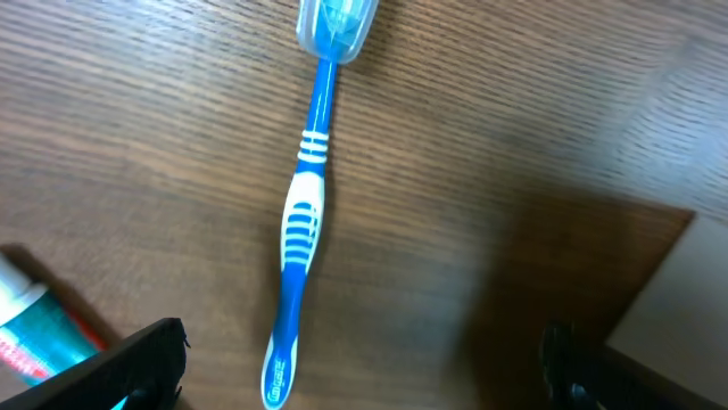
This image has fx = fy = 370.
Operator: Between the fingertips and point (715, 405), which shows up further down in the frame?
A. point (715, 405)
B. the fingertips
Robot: A
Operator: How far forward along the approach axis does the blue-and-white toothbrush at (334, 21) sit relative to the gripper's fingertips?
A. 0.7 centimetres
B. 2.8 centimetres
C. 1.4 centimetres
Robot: B
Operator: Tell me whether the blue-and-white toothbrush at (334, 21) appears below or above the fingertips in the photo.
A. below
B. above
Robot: B
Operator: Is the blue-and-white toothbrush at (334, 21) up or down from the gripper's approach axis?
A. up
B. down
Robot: A
